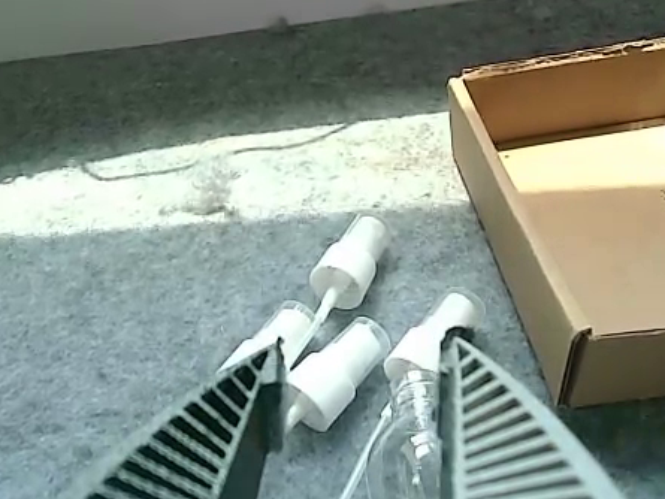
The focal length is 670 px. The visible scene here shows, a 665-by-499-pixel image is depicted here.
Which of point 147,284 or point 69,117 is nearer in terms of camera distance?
point 147,284

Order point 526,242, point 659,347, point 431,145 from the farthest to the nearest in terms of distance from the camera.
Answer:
point 431,145
point 526,242
point 659,347

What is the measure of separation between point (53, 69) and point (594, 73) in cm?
33.1

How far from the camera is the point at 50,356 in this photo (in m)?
0.273

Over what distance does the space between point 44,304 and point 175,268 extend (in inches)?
2.35

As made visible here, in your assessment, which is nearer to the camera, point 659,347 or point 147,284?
point 659,347

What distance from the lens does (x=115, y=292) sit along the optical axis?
29.4 cm

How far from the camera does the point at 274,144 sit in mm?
358

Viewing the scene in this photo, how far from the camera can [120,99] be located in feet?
1.334

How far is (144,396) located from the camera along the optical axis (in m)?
0.254

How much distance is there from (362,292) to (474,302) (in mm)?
45

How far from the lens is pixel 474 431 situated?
0.108 m

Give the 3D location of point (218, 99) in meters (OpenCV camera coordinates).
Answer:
(-0.067, -0.088, 0.394)

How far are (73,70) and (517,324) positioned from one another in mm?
332

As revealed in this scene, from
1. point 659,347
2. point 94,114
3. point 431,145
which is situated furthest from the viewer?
point 94,114

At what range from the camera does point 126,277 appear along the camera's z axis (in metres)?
0.300

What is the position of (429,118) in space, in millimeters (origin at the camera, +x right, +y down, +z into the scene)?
(51, -69, 358)

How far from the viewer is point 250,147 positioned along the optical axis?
0.358 metres

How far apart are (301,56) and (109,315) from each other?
0.701ft

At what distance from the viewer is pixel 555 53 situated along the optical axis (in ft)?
1.273

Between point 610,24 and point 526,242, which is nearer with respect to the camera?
point 526,242

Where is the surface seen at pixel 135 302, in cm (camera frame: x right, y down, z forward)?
(-8.6, 2.3, 28.9)

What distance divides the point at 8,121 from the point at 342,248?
9.97 inches
